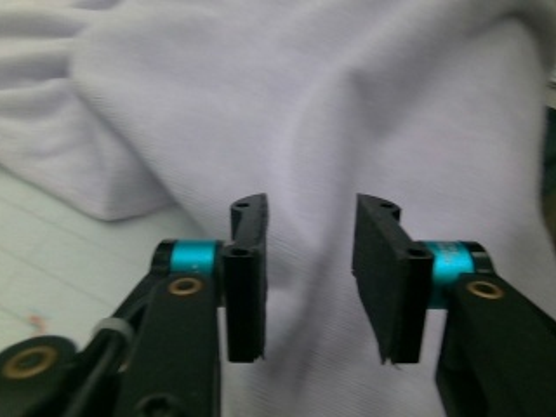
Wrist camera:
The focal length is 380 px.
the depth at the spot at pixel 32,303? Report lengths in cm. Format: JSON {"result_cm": 15.3}
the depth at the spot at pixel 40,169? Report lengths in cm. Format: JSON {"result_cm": 18.8}
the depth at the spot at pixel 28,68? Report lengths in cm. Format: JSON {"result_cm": 22.2}
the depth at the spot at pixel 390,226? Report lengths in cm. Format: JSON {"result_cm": 8.9}
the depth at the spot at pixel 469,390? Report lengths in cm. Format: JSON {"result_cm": 6.9}
